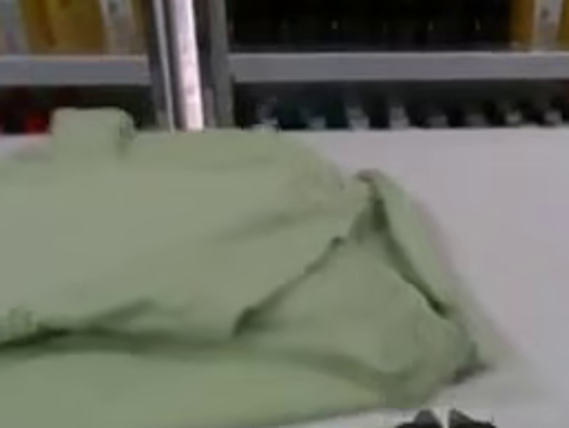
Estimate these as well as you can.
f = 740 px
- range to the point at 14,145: 59.7 cm.
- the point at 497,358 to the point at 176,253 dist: 18.8 cm.
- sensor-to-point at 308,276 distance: 39.8 cm.
